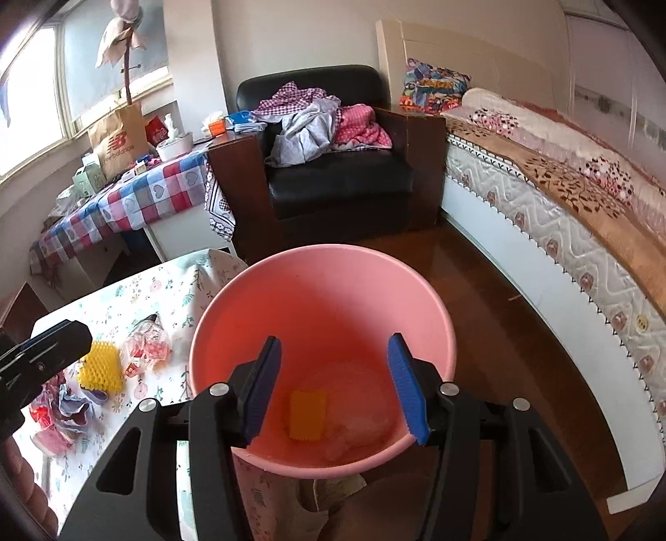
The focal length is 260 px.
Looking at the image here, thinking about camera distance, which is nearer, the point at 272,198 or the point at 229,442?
the point at 229,442

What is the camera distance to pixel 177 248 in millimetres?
1012

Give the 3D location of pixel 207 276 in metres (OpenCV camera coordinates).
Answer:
(-0.178, 0.003, 0.330)

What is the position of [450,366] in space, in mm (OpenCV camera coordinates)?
(83, 66, 163)

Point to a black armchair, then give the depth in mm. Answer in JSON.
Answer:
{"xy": [337, 182], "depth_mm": 915}

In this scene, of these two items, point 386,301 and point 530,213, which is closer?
point 386,301

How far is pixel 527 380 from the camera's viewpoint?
1.932ft

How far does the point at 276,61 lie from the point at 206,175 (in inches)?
35.80

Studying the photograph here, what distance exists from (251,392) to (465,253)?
1.14 metres

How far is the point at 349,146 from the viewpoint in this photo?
3.258ft

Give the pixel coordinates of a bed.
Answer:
(562,216)

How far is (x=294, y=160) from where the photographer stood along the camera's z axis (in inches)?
35.82

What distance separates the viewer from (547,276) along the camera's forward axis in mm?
584

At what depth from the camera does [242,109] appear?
1.05 meters

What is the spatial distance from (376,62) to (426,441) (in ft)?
5.74

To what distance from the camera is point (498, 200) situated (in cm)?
73.7

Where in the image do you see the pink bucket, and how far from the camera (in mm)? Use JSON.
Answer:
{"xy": [233, 316], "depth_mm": 247}

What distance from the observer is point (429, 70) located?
1.04 m

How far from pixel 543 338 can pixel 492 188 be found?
57.3 centimetres

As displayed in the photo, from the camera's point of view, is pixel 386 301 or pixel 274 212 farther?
pixel 274 212
